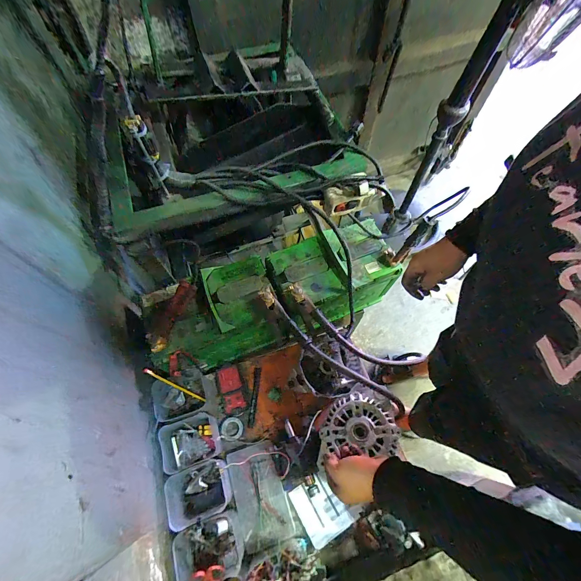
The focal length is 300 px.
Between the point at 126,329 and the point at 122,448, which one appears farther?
the point at 126,329

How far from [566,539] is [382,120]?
132.1cm

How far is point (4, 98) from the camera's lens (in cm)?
48.9

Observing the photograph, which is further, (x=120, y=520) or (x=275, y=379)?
(x=275, y=379)

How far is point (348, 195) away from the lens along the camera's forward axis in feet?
1.966

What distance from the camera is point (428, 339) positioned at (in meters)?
1.233

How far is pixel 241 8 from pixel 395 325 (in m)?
1.131

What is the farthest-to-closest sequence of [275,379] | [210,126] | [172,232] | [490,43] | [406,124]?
[406,124]
[210,126]
[490,43]
[275,379]
[172,232]

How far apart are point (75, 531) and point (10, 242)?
0.352 meters

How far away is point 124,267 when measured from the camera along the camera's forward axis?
2.450 feet

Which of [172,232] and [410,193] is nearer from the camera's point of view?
[172,232]

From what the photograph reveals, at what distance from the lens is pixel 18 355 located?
0.339 meters

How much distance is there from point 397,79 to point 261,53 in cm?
56.9

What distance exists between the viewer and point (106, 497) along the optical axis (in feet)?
1.319

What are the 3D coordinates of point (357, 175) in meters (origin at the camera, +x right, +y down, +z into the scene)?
(0.137, -0.234, 0.602)

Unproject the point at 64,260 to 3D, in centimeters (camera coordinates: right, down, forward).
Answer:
(-37.2, -4.9, 48.9)

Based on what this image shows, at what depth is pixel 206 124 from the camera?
949mm

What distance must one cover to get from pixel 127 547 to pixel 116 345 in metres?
0.316

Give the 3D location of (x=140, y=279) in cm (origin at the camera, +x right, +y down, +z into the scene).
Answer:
(-39.9, -2.9, 78.6)

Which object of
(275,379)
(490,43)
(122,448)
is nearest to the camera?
(122,448)

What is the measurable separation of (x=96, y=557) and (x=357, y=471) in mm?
327

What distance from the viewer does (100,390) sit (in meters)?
0.470

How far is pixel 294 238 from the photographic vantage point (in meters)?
1.385
